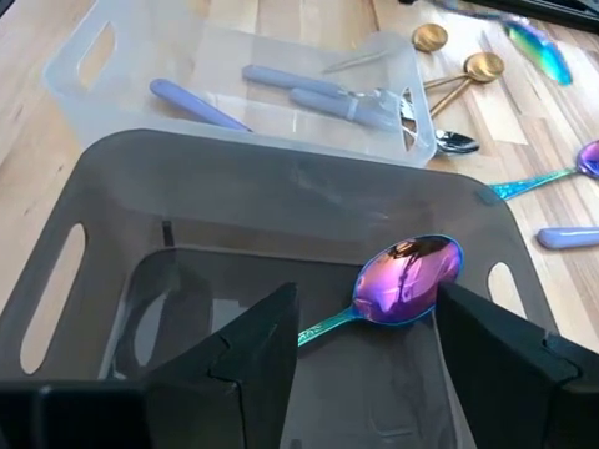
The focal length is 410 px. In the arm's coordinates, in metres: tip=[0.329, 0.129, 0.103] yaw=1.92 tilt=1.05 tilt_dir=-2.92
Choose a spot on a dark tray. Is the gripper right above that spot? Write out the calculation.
Dark tray: pixel (217, 218)
Where the gripper would land: (303, 408)
Gap right in the image ≈ -0.056 m
Gap up in the image ≈ 0.086 m
Image right, in the arm's axes = (cos(yaw), sin(yaw)) = (cos(1.92), sin(1.92)) = (-0.342, 0.940)
Image up, in the arm's axes = (-sin(yaw), cos(yaw)) = (-0.940, -0.342)
Move = gap right * image right + gap up * image up = -0.056 * (-0.342, 0.940) + 0.086 * (-0.940, -0.342) = (-0.062, -0.082) m
Goal = tip + move = (0.329, 0.129) + (-0.062, -0.082) = (0.267, 0.047) m
Distance to move = sqrt((-0.062)^2 + (-0.082)^2) = 0.103 m
Lined up (within 0.02 m)? 0.103 >= 0.02, so no
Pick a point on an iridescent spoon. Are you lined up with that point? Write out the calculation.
Iridescent spoon: pixel (401, 276)
Where the gripper would land: (303, 408)
Gap right in the image ≈ 0.041 m
Gap up in the image ≈ 0.056 m
Image right, in the arm's axes = (cos(yaw), sin(yaw)) = (cos(1.92), sin(1.92)) = (-0.342, 0.940)
Image up, in the arm's axes = (-sin(yaw), cos(yaw)) = (-0.940, -0.342)
Move = gap right * image right + gap up * image up = 0.041 * (-0.342, 0.940) + 0.056 * (-0.940, -0.342) = (-0.067, 0.019) m
Goal = tip + move = (0.329, 0.129) + (-0.067, 0.019) = (0.262, 0.148) m
Distance to move = sqrt((-0.067)^2 + 0.019^2) = 0.070 m
Lined up (within 0.02 m)? 0.070 >= 0.02, so no
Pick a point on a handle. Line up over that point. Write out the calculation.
Handle: pixel (555, 237)
Where the gripper would land: (303, 408)
Gap right in the image ≈ 0.190 m
Gap up in the image ≈ 0.135 m
Image right, in the arm's axes = (cos(yaw), sin(yaw)) = (cos(1.92), sin(1.92)) = (-0.342, 0.940)
Image up, in the arm's axes = (-sin(yaw), cos(yaw)) = (-0.940, -0.342)
Move = gap right * image right + gap up * image up = 0.190 * (-0.342, 0.940) + 0.135 * (-0.940, -0.342) = (-0.192, 0.132) m
Goal = tip + move = (0.329, 0.129) + (-0.192, 0.132) = (0.137, 0.261) m
Distance to move = sqrt((-0.192)^2 + 0.132^2) = 0.233 m
Lined up already (within 0.02 m)? 0.233 >= 0.02, so no
